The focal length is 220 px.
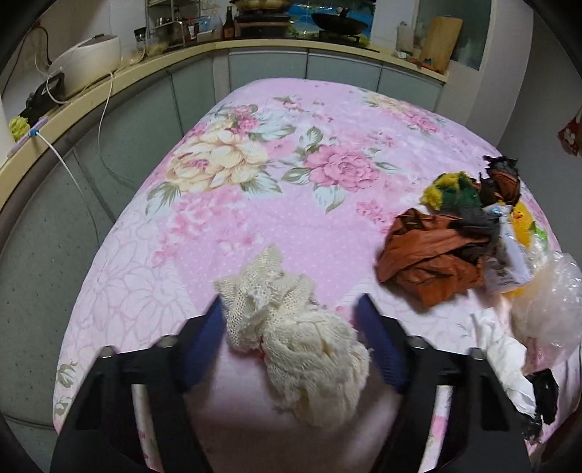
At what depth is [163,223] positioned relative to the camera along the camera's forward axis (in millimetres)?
152

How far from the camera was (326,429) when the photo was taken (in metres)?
0.082

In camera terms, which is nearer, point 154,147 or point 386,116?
point 386,116

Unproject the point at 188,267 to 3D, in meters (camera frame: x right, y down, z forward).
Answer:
(-0.066, 0.017, 0.133)

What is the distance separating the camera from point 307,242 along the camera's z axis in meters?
0.151

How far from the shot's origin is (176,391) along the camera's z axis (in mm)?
50

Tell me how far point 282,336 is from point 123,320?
108 millimetres

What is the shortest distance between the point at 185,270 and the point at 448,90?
1363 millimetres

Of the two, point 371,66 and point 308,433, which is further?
point 371,66

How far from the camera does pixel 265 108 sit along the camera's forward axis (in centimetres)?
27.4

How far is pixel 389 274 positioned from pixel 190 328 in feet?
0.363

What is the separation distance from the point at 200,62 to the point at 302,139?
82.6cm

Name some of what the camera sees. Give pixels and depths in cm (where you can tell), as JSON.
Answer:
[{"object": "crumpled cream mesh net", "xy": [291, 338]}, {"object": "pink floral bedspread", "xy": [255, 175], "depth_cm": 19.2}, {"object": "kitchen counter", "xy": [120, 73]}, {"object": "clear plastic bag", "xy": [546, 302]}, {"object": "trailing white cable", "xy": [69, 171]}, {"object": "brown bag", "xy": [433, 251], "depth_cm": 10.5}]

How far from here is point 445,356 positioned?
6.2cm

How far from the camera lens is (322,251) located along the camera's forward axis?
0.148 meters

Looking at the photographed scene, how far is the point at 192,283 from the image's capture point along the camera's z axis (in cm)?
12.7

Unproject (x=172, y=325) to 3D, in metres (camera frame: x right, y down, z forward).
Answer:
(-0.067, 0.048, 0.108)

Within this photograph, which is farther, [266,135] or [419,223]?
[266,135]
